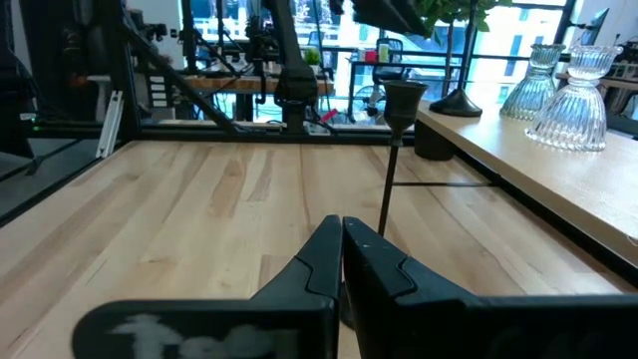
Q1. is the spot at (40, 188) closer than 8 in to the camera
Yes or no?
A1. No.

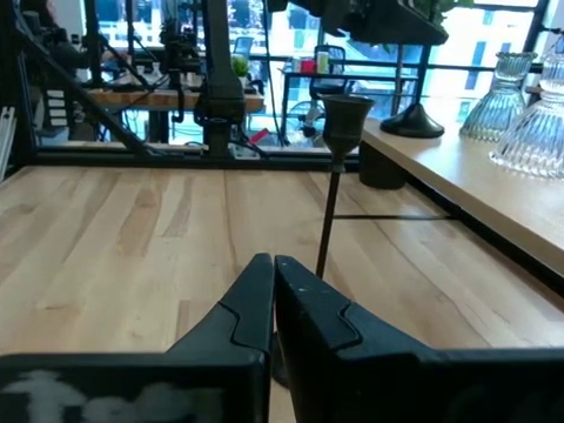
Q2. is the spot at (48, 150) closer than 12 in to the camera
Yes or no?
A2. No.

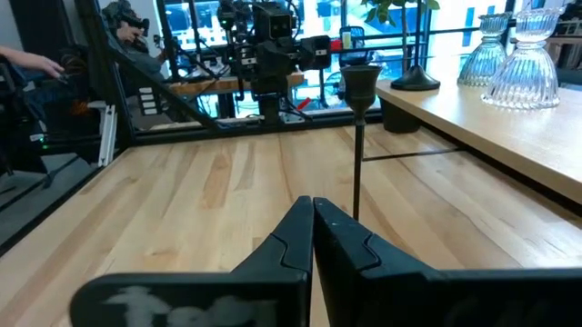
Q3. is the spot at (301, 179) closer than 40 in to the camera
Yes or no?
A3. Yes.

